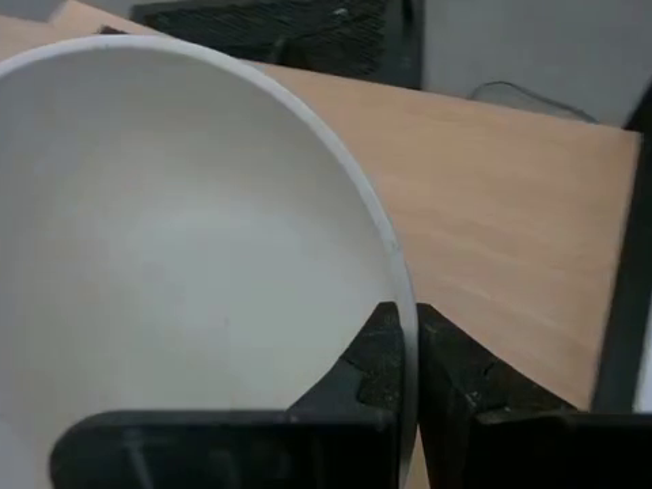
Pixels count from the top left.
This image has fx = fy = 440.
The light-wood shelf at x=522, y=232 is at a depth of 7 inches.
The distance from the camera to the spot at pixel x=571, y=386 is 6 inches.
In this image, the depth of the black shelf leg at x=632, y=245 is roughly 5 inches.
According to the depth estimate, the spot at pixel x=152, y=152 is 5 inches from the camera.
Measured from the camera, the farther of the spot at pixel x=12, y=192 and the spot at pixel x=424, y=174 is the spot at pixel x=424, y=174.
